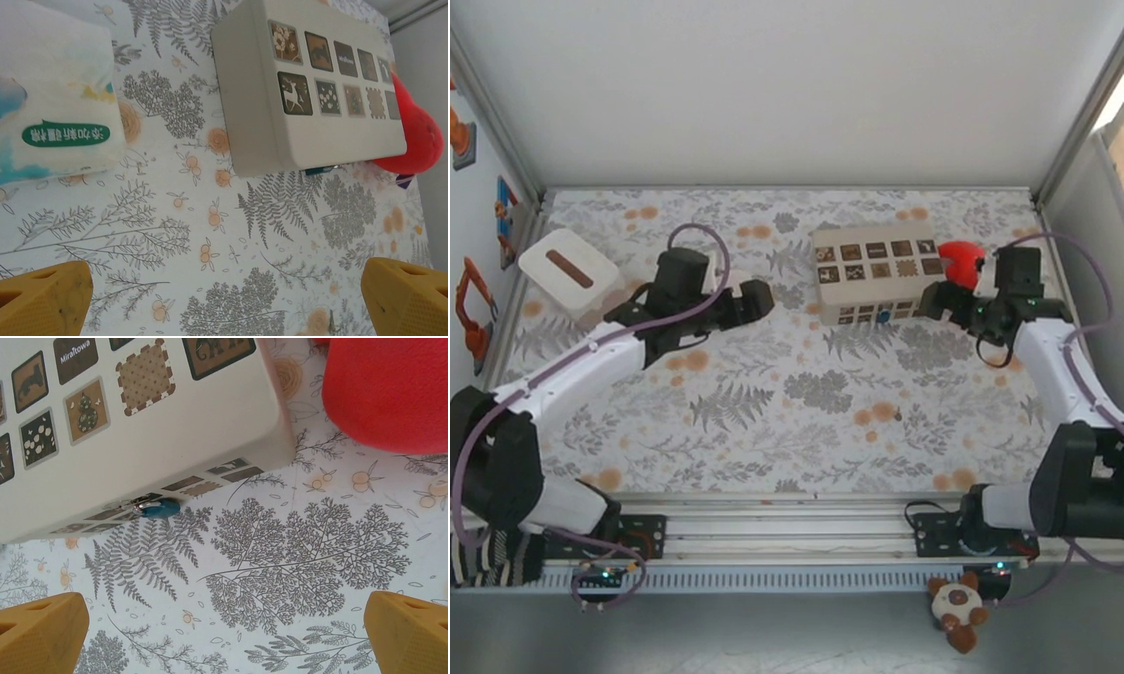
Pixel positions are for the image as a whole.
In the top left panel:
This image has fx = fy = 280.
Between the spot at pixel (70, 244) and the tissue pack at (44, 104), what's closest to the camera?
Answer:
The tissue pack at (44, 104)
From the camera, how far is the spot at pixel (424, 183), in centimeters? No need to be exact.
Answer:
Roughly 69 cm
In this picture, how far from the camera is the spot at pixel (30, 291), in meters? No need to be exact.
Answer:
Roughly 0.07 m
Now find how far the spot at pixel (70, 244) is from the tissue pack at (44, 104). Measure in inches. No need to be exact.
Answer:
Roughly 4 in
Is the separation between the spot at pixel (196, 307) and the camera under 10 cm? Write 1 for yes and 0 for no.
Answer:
0
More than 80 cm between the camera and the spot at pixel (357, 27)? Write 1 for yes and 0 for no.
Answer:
0
